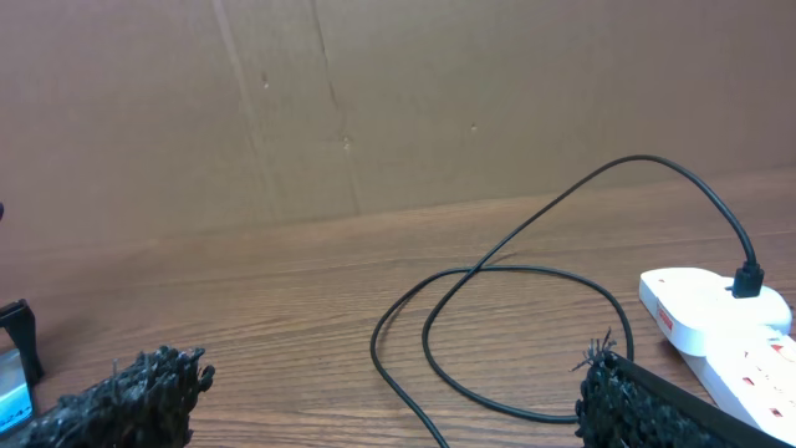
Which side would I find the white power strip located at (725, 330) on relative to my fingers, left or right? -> right
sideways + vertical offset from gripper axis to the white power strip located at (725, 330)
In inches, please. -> 8.4in to the right / 3.9in down
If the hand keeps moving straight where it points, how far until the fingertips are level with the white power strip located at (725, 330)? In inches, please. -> approx. 5.4in
